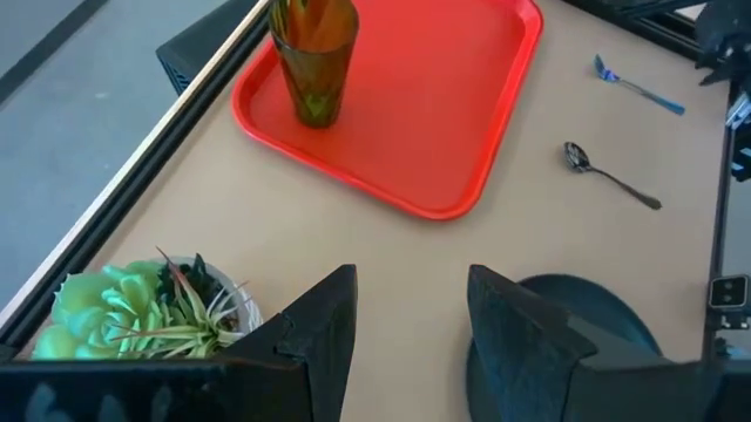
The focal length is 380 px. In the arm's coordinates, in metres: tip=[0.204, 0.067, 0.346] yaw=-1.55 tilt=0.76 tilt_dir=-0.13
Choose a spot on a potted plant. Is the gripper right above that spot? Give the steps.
Potted plant: pixel (162, 308)
Spot straight below the gripper: (347, 353)
Offset right in the image ≈ -0.144 m
Offset up in the image ≈ 0.021 m
Image right, in the arm's axes = (cos(yaw), sin(yaw)) = (cos(-1.55), sin(-1.55)) = (0.021, -1.000)
Image up, in the arm's axes = (-sin(yaw), cos(yaw)) = (1.000, 0.021)
Move = offset right * image right + offset up * image up = -0.144 * (0.021, -1.000) + 0.021 * (1.000, 0.021) = (0.018, 0.144) m
Goal = tip + move = (0.204, 0.067) + (0.018, 0.144) = (0.222, 0.211) m
Distance to move = sqrt(0.018^2 + 0.144^2) = 0.145 m
Lined up (within 0.02 m)? 0.145 >= 0.02, so no
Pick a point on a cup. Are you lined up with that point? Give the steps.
Cup: pixel (313, 25)
Spot straight below the gripper: (347, 353)
Offset right in the image ≈ -0.054 m
Offset up in the image ≈ 0.334 m
Image right, in the arm's axes = (cos(yaw), sin(yaw)) = (cos(-1.55), sin(-1.55)) = (0.021, -1.000)
Image up, in the arm's axes = (-sin(yaw), cos(yaw)) = (1.000, 0.021)
Move = offset right * image right + offset up * image up = -0.054 * (0.021, -1.000) + 0.334 * (1.000, 0.021) = (0.333, 0.061) m
Goal = tip + move = (0.204, 0.067) + (0.333, 0.061) = (0.537, 0.128) m
Distance to move = sqrt(0.333^2 + 0.061^2) = 0.339 m
Lined up (within 0.02 m)? 0.339 >= 0.02, so no
